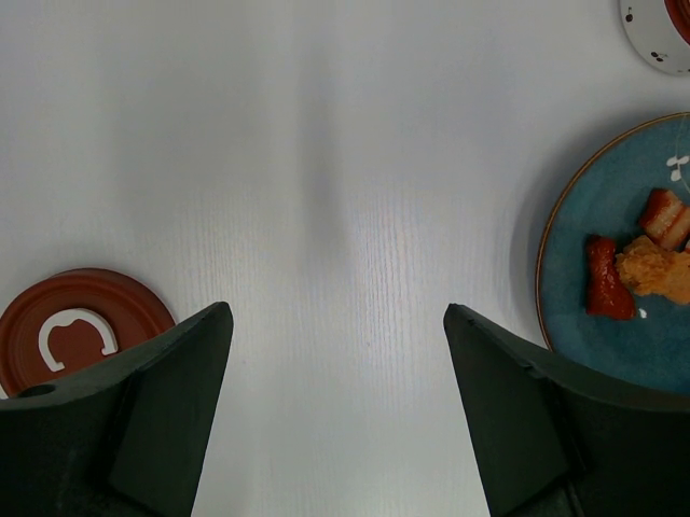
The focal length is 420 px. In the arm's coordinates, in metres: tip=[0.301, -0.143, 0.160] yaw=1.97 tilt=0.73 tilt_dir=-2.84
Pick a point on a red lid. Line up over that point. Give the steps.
Red lid: at (74, 333)
Going straight down, the gripper lands at: (323, 261)
Offset right in the image: about -0.165 m
Offset up in the image: about -0.047 m
Image right, in the arm's axes = (cos(yaw), sin(yaw)) = (cos(1.97), sin(1.97)) = (-0.389, 0.921)
Image up, in the arm's axes = (-sin(yaw), cos(yaw)) = (-0.921, -0.389)
Move = offset right * image right + offset up * image up = -0.165 * (-0.389, 0.921) + (-0.047) * (-0.921, -0.389) = (0.107, -0.134) m
New position = tip + move = (0.301, -0.143) + (0.107, -0.134) = (0.408, -0.277) m
Distance to move = sqrt(0.107^2 + (-0.134)^2) = 0.171 m
Already lined up (within 0.02 m)? 0.171 >= 0.02, so no
